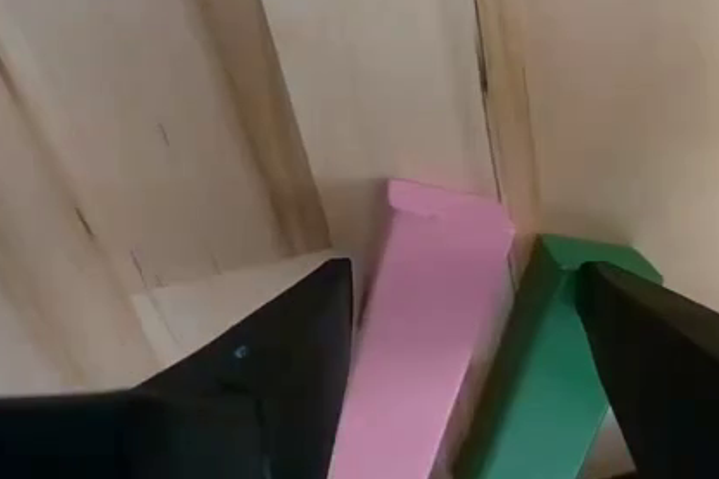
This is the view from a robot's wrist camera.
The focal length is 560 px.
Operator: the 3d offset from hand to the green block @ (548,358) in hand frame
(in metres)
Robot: right 0.014 meters, down 0.018 meters and back 0.000 meters
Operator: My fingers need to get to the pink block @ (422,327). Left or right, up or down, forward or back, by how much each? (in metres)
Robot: left 0.012 meters, down 0.007 meters and back 0.005 meters
